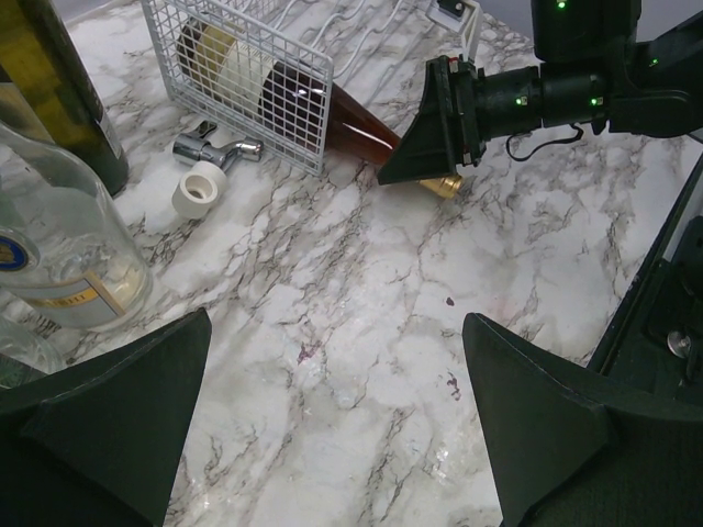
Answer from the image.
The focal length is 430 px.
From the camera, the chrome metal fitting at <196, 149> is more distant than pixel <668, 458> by 384 mm.
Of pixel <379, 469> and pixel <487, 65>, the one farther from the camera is pixel <487, 65>.
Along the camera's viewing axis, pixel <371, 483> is 341 mm out.
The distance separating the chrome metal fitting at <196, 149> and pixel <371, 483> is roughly 354 mm.
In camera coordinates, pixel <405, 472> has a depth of 348 mm.
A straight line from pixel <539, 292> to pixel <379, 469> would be 241 mm long.
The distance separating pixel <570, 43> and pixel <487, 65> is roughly 325 mm.
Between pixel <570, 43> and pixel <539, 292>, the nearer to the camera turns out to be pixel <570, 43>.
